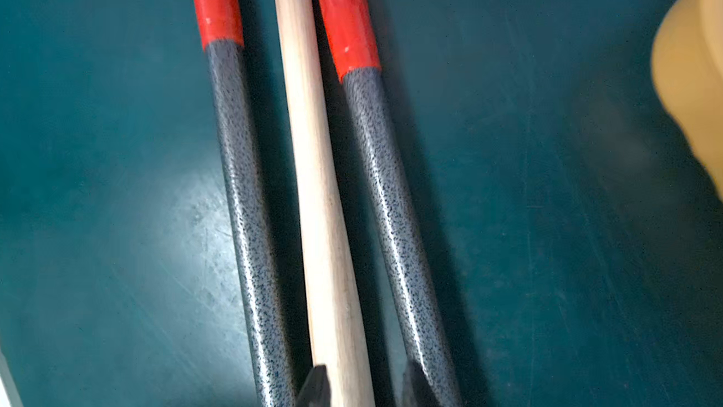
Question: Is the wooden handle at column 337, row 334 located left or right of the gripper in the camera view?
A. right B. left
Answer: B

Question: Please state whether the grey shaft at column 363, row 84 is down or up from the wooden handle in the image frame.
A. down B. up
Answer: B

